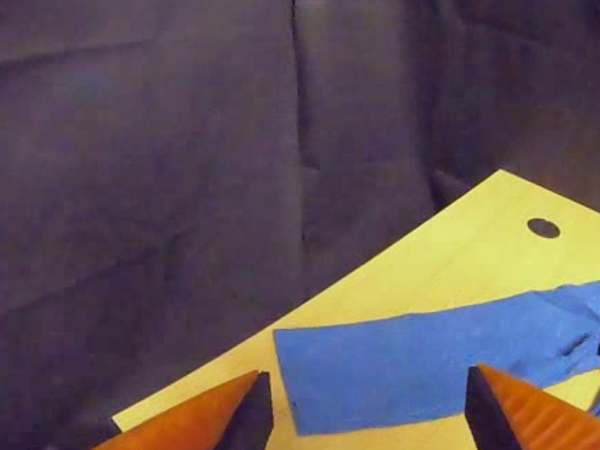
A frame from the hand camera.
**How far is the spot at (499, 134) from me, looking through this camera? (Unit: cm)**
73.3 centimetres

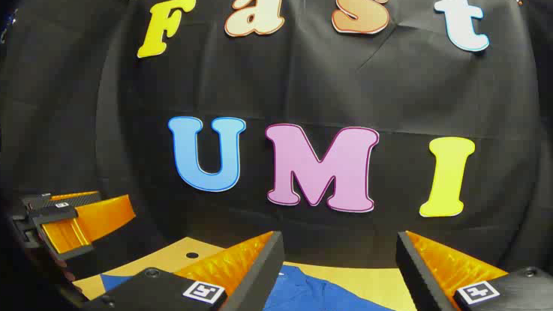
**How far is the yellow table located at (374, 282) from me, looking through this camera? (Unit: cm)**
67.7 centimetres

